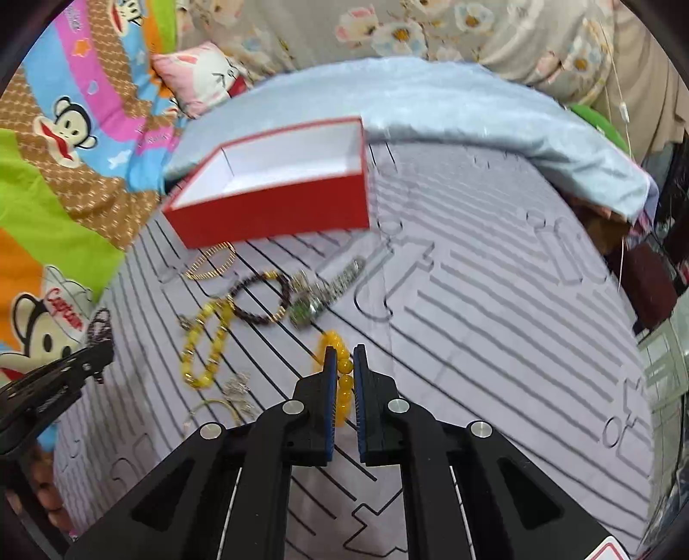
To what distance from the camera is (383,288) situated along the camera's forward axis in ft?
0.727

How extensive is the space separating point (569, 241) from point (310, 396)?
1.018 feet

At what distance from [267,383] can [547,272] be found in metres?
0.265

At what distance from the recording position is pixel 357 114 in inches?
16.21

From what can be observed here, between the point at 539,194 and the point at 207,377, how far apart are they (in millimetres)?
437

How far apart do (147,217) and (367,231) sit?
1.474 feet

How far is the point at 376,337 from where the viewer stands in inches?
7.75

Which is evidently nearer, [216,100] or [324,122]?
[324,122]

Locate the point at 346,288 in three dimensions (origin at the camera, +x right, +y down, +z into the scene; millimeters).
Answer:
(0, -1, 227)

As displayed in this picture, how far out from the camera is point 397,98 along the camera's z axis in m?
0.475

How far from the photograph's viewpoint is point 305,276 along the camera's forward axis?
0.238 metres

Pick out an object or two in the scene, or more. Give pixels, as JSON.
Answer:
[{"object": "orange bead bracelet", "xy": [342, 366]}, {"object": "thin gold bangle", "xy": [215, 409]}]

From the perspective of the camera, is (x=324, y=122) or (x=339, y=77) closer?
(x=324, y=122)

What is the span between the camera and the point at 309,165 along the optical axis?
37.1 centimetres

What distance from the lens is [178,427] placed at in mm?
167

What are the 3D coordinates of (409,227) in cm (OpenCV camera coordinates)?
(6.4, -6.3, 26.0)

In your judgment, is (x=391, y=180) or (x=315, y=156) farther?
(x=315, y=156)

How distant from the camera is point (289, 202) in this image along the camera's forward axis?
239mm
